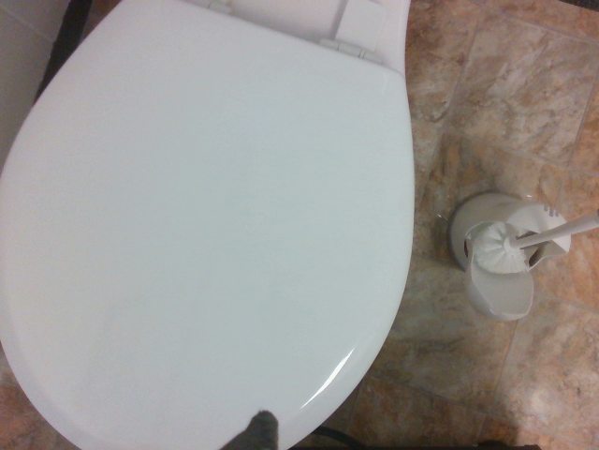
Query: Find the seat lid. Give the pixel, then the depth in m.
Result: [206, 217], 0.443 metres
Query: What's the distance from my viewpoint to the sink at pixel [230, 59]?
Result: I'd need a view that shows the sink, and this one doesn't.
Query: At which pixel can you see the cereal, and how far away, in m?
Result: I can't find the cereal in this picture.
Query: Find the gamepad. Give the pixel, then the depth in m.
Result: I'd need a view that shows the gamepad, and this one doesn't.
